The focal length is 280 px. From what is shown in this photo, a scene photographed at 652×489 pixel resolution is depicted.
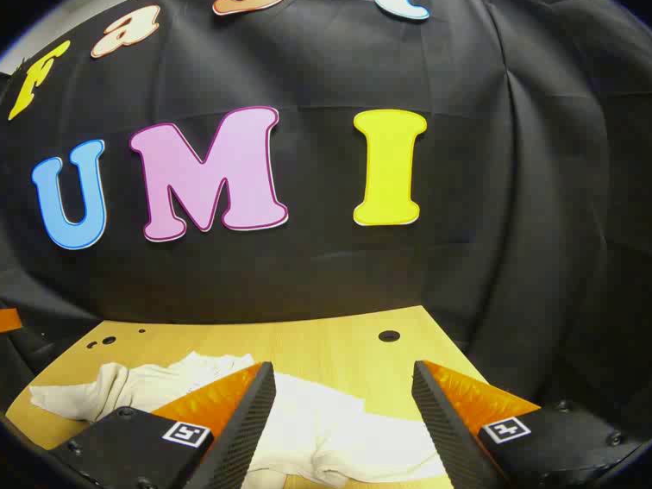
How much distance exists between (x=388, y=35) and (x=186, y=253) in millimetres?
797

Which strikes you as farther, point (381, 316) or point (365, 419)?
point (381, 316)

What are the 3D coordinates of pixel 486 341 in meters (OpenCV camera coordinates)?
(0.454, 0.314, 0.649)

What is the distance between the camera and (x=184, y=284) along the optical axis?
66.7 cm

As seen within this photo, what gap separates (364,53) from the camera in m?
0.496

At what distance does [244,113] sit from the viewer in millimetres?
520

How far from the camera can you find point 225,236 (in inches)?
24.59

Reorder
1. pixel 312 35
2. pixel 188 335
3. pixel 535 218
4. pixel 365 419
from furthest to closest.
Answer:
pixel 188 335 → pixel 535 218 → pixel 312 35 → pixel 365 419

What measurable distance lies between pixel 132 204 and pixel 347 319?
2.161 ft

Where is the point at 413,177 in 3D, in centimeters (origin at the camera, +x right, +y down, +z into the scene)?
(20.8, -18.3, 62.2)

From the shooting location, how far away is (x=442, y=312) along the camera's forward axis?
0.749 metres

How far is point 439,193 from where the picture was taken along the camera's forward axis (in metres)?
0.645

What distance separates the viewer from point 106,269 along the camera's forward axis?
0.604 metres

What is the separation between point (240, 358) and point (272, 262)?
0.891 feet

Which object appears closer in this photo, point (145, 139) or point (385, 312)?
point (145, 139)

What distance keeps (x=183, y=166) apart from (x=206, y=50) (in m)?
0.331

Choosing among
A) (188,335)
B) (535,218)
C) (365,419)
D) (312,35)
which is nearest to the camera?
(365,419)

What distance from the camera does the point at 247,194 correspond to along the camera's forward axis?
1.926 ft

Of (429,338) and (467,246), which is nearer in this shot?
(429,338)

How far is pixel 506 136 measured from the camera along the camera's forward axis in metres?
0.572

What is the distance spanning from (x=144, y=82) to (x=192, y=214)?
1.347 ft

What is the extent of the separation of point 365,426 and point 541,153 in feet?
2.537

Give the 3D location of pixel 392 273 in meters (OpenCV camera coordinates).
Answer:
(0.177, 0.089, 0.716)
